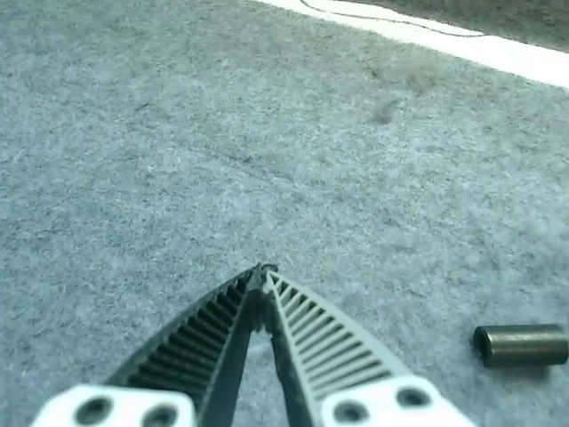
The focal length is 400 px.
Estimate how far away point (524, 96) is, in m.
0.28
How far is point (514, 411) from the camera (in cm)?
17.4
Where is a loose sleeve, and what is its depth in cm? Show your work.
Location: (520, 346)
Endpoints: (520, 324), (521, 366)
Size in pixels = √((521 − 520)² + (366 − 324)²) = 42 px
Real size ≈ 1.8 cm
Depth = focal length × real size / size in pixels = 400 × 1.8 / 42 = 17.1 cm
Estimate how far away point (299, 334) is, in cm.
9.7
